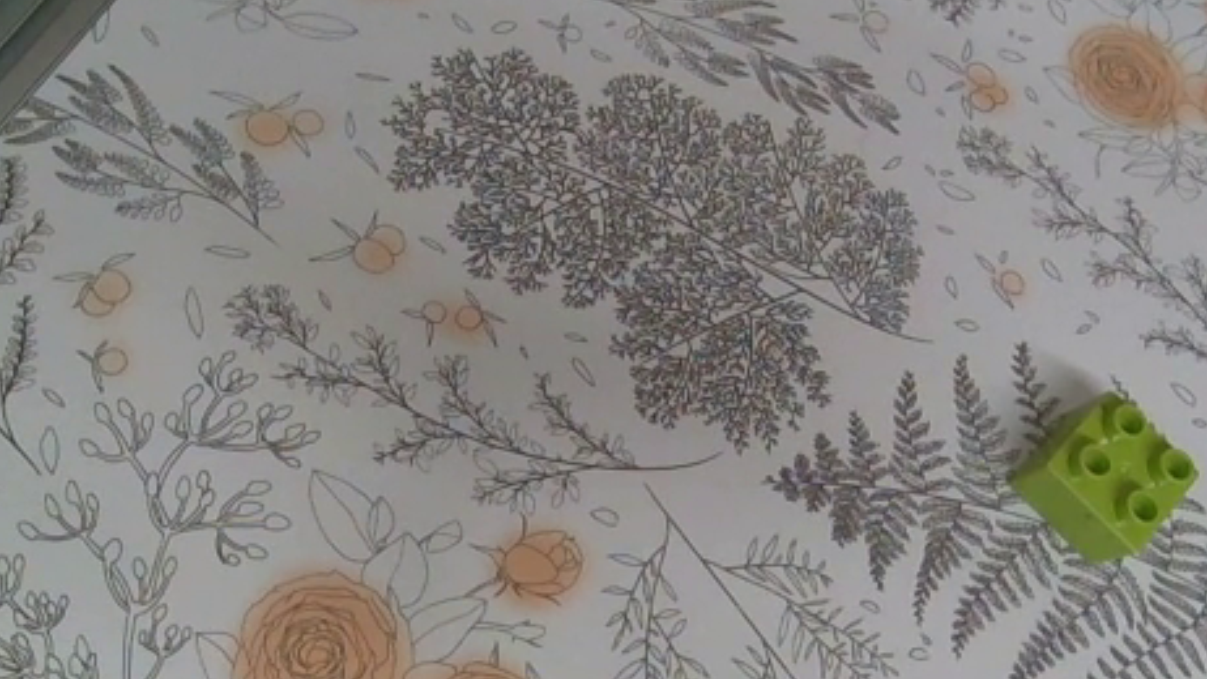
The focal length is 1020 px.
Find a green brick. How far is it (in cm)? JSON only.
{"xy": [1103, 476], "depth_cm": 25.9}
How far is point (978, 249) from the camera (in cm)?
29.9
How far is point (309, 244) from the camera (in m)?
0.269
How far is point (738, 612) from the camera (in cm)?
25.5
